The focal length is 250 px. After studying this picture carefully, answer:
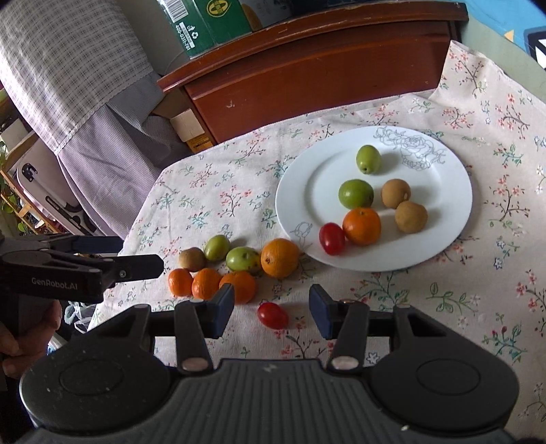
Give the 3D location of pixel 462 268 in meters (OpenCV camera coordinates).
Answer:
(0.148, 0.035, 0.157)

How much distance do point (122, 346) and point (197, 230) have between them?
267 mm

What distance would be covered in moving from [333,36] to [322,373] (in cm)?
37.1

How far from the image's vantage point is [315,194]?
0.267 m

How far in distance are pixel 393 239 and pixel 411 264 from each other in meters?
0.030

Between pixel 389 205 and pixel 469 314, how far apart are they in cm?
11.5

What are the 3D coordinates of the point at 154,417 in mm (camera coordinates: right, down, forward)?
(-24, 39, 35)

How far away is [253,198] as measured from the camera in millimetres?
309

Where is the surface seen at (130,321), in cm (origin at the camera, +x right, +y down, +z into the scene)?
(-4.9, 3.4, 7.2)

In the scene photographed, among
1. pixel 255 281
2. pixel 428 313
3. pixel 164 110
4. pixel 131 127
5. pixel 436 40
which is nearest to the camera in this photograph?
pixel 428 313

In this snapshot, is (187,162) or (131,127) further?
(131,127)

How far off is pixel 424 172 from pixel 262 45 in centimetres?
26.1

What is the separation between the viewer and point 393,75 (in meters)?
0.303

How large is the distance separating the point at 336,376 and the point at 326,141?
0.972 feet

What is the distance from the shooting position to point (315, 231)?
228 millimetres

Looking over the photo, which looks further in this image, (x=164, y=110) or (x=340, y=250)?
(x=164, y=110)

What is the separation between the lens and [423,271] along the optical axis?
0.556ft

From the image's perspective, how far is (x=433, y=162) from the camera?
8.92 inches

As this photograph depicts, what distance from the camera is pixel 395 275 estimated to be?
177mm

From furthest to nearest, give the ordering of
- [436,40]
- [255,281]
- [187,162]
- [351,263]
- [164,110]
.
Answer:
1. [164,110]
2. [187,162]
3. [436,40]
4. [255,281]
5. [351,263]

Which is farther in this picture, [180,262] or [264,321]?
[180,262]

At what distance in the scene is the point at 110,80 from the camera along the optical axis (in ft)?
1.448

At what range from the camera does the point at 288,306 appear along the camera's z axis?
20.0 cm
